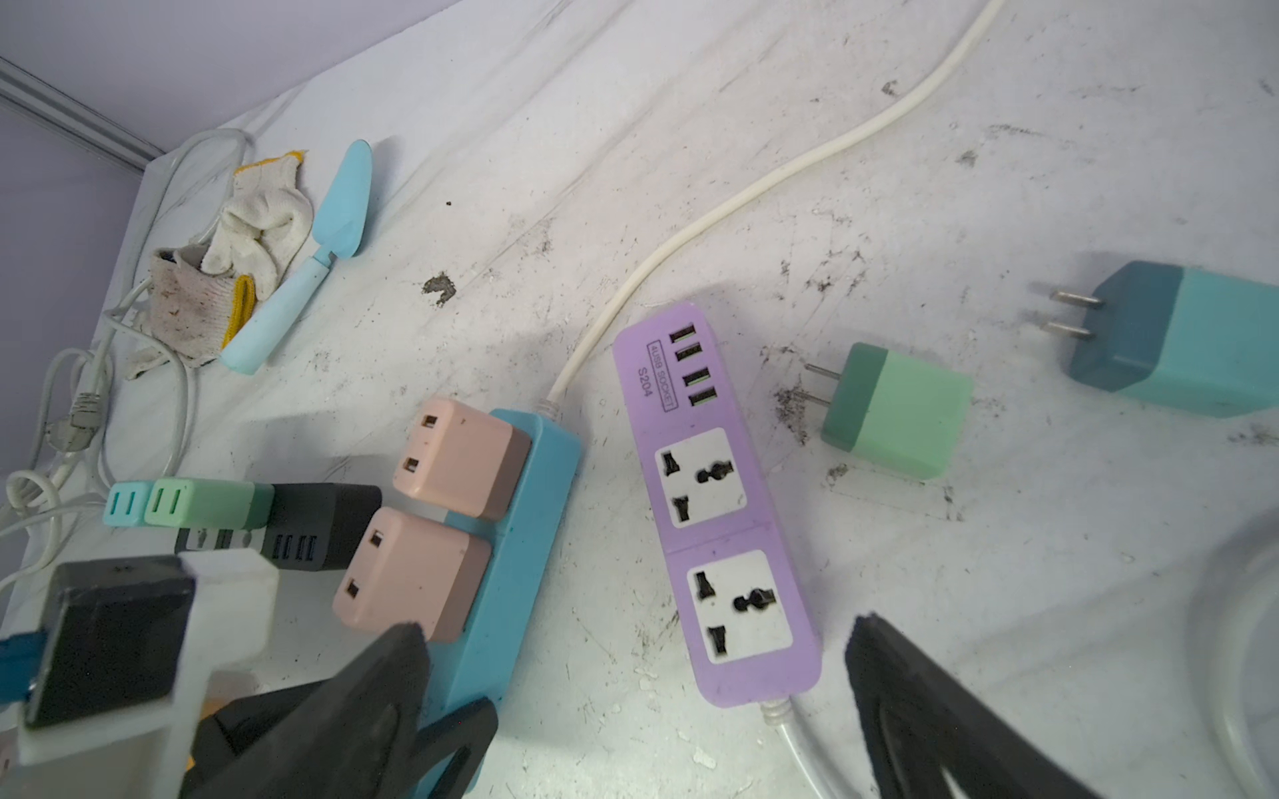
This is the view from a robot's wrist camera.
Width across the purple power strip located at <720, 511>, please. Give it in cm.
4.9 cm.
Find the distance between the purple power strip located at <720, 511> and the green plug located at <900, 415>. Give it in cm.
8.0 cm.
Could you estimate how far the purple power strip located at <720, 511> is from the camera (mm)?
190 mm.
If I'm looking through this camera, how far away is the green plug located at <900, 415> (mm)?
178 mm.
